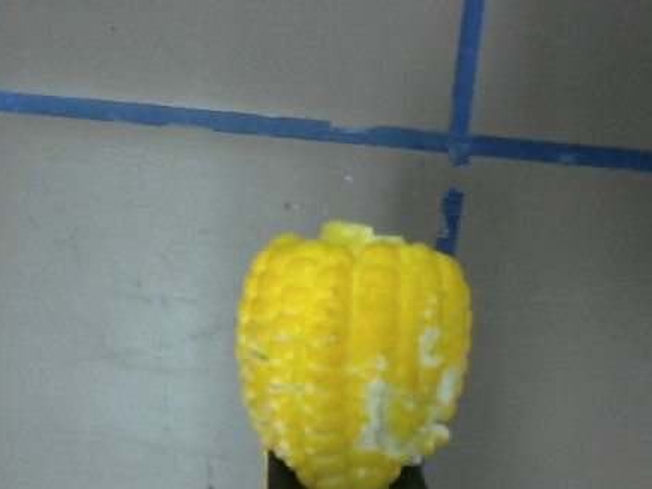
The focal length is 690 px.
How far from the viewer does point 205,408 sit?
1.193 ft

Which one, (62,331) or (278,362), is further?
(62,331)

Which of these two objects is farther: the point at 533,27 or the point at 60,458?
the point at 60,458

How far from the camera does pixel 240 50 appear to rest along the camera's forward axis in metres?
0.34

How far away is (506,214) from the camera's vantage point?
353 millimetres

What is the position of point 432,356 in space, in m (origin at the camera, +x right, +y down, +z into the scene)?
(0.022, 0.023, 0.143)

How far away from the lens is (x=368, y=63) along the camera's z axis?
34.4cm

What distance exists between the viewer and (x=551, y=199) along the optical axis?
13.88 inches

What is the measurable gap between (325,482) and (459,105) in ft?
0.81

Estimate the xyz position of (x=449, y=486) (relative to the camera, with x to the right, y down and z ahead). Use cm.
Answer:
(6.5, 12.7, 37.0)

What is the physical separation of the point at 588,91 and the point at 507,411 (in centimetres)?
16.6

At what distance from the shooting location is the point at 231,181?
35.0 cm

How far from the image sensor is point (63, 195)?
350 mm

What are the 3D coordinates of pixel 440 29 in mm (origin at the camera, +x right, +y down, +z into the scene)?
(56, -105, 343)

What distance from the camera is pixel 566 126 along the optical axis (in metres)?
0.35

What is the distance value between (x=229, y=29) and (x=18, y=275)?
0.17 metres

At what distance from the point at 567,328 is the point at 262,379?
25.6 cm

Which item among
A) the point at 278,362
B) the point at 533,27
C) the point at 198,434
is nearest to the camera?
the point at 278,362

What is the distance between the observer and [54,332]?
0.36 m

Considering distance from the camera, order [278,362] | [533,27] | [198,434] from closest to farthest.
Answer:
[278,362]
[533,27]
[198,434]

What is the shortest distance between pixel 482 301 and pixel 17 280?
9.50 inches
